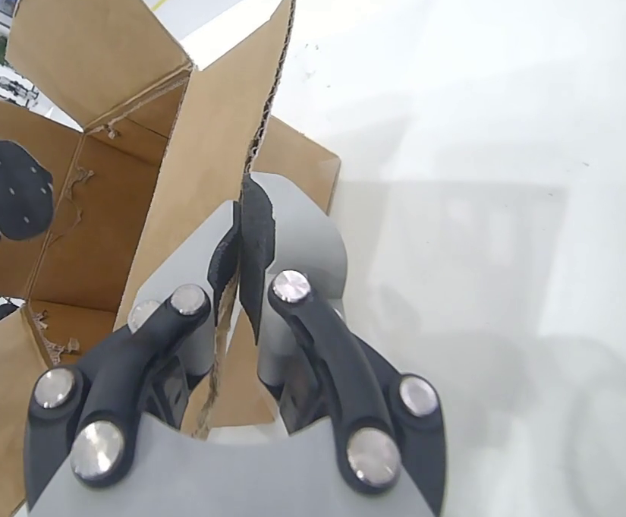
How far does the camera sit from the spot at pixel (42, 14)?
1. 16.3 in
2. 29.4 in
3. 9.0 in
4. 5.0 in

3

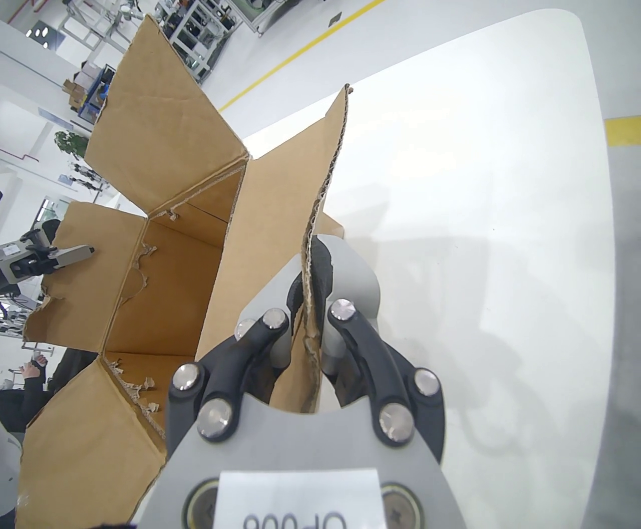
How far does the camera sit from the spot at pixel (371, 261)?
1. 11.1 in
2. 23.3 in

1

